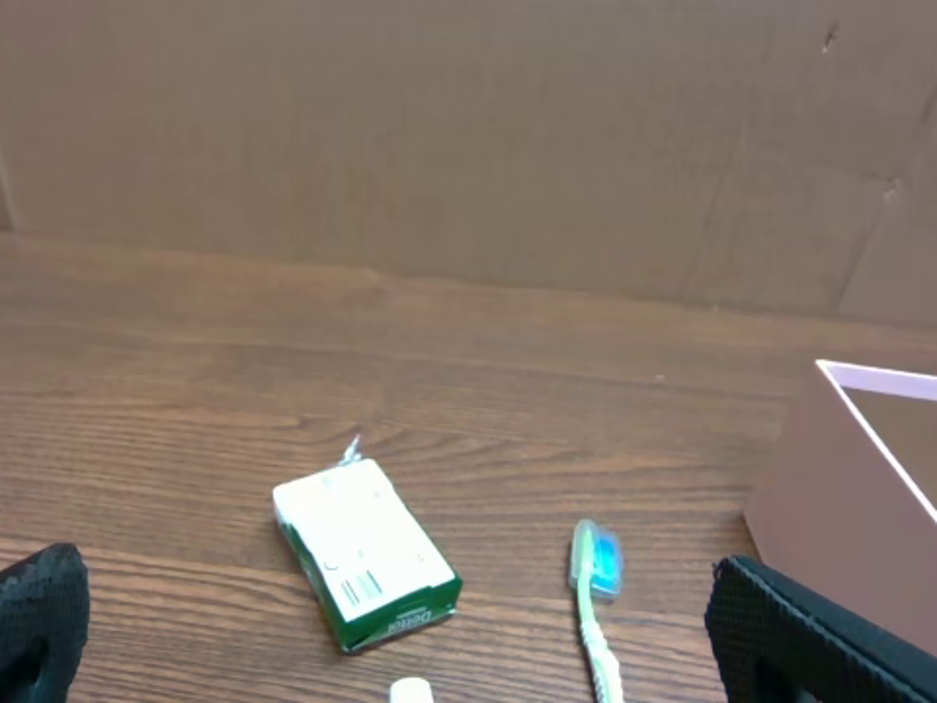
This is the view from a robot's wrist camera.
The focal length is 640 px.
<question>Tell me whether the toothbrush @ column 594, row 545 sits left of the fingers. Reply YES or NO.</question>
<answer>NO</answer>
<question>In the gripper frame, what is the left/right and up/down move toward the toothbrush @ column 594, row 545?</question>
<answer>9.4 cm to the right, 15.1 cm down</answer>
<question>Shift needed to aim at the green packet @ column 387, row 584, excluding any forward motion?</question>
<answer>0.6 cm to the left, 13.3 cm down</answer>
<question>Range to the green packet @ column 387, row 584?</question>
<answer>26.7 cm</answer>
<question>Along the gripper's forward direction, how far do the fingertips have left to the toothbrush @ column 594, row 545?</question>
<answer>16.8 cm</answer>
